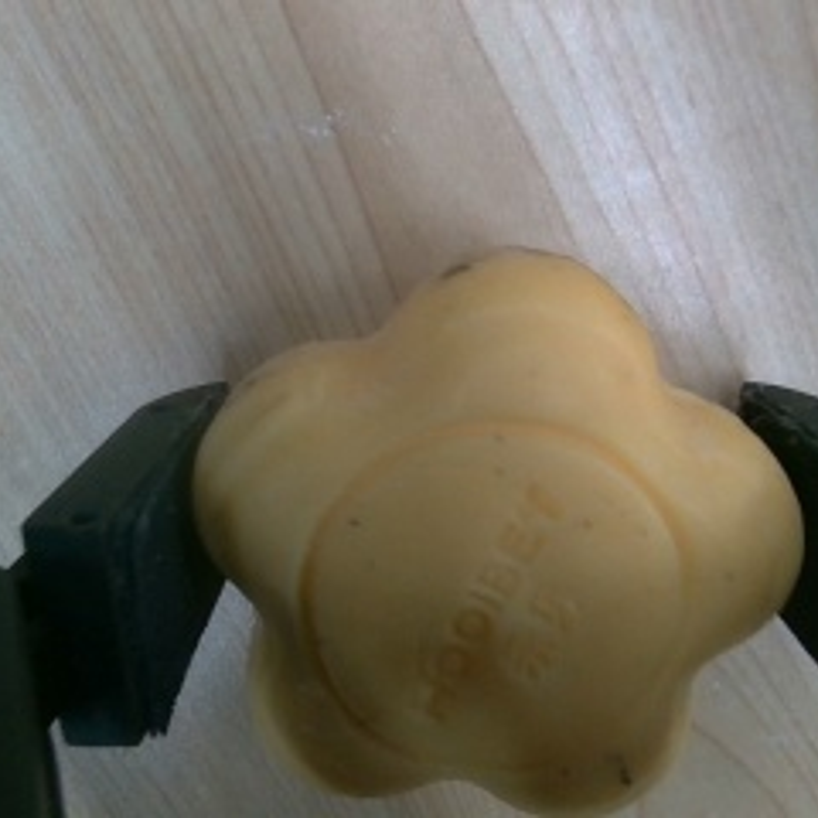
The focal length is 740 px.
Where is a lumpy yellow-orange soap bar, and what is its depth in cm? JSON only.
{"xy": [499, 519], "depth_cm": 6.2}
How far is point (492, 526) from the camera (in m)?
0.062
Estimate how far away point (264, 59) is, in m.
0.091
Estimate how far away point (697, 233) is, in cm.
9.7
